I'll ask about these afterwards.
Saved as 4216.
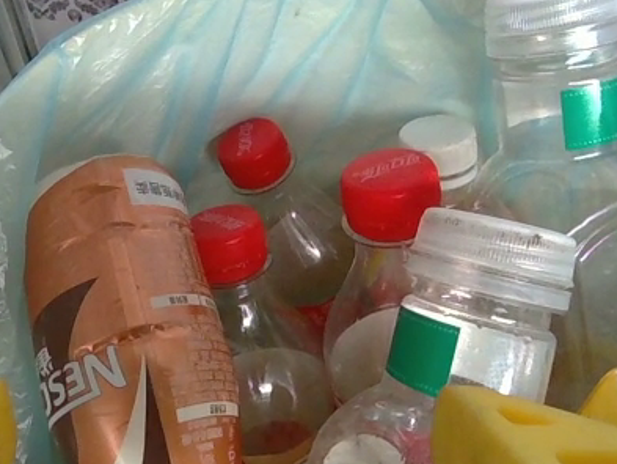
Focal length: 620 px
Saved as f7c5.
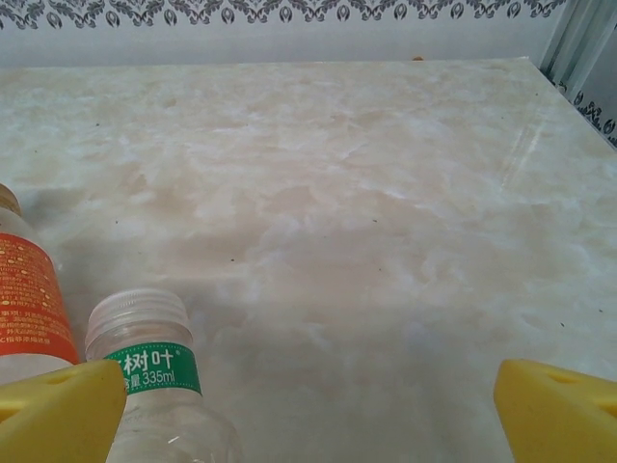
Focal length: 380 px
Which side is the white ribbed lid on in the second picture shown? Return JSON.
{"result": "left"}

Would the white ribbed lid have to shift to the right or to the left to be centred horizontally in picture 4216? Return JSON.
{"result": "left"}

